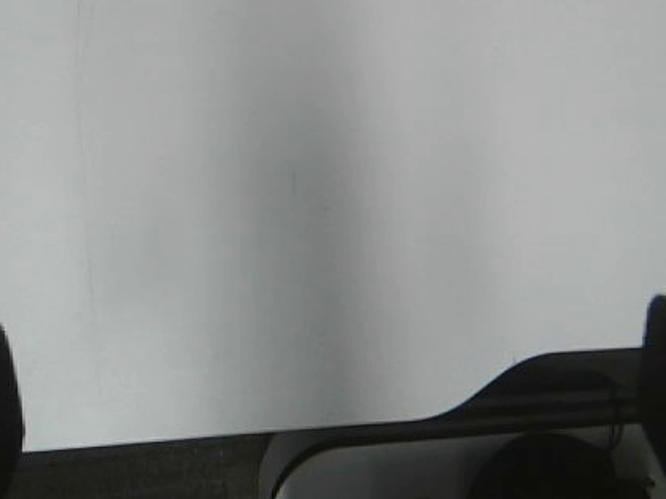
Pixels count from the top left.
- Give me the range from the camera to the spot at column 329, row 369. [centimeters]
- about 32.3cm
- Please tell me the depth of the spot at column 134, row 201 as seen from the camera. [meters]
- about 0.306m
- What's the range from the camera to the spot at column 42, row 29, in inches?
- about 11.6in
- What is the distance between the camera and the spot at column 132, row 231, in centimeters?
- about 30.7cm
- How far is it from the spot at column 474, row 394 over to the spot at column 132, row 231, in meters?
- about 0.155m
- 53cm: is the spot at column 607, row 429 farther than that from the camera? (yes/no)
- yes
